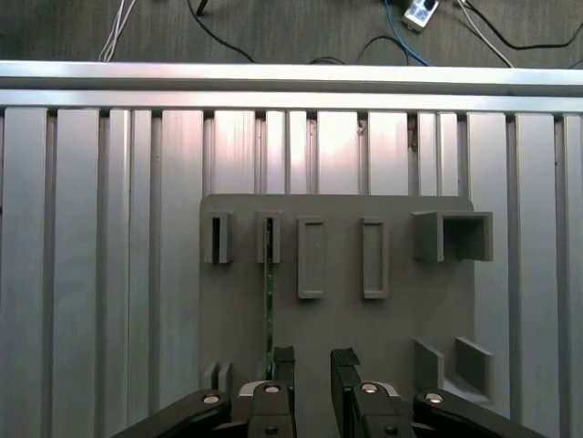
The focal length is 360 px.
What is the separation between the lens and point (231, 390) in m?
0.26

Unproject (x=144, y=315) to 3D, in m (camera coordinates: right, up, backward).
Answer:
(-0.109, -0.068, -0.270)

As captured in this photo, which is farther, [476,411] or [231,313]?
[231,313]

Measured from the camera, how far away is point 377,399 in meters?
0.11

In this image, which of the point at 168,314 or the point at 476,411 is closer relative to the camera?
the point at 476,411

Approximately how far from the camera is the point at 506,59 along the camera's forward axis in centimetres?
116.0

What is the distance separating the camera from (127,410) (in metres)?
0.27

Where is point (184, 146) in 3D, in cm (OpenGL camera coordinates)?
(-8.1, 6.0, -27.6)

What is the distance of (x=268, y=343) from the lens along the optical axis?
259mm

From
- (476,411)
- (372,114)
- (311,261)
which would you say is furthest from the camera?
(372,114)

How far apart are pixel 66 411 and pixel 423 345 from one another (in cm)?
26.6

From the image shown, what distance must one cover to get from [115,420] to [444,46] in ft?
4.24

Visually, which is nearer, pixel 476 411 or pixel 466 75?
pixel 476 411

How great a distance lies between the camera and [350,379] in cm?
12.4

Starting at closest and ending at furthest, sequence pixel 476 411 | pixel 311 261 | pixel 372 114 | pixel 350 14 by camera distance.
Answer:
1. pixel 476 411
2. pixel 311 261
3. pixel 372 114
4. pixel 350 14

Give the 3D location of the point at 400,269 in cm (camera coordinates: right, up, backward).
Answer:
(8.3, -3.4, -27.0)

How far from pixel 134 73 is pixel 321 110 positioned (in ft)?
0.48

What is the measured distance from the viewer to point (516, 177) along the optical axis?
28.4 centimetres

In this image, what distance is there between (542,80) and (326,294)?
9.48 inches

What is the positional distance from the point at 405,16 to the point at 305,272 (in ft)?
3.79

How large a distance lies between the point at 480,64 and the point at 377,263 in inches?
46.40

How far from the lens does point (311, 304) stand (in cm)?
26.7

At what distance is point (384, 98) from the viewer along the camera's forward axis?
0.925ft
